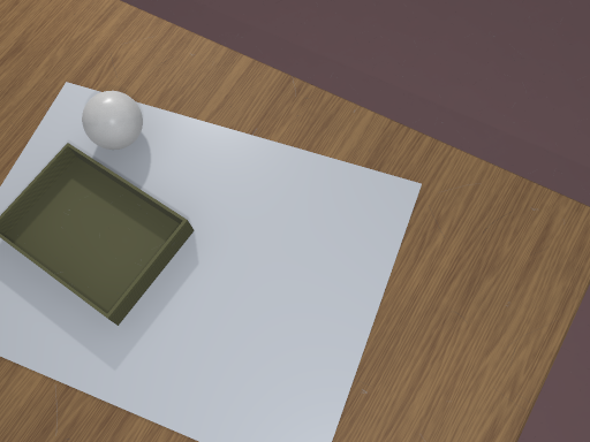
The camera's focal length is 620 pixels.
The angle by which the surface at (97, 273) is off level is 0°.
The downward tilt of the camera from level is 65°.
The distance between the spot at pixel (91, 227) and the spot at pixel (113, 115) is 4.2 in.
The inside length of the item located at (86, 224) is 5.8 in.
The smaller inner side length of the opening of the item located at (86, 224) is 4.0 in.
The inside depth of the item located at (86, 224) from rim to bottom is 0.9 in.
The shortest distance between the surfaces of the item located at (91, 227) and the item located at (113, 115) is 0.5 in.
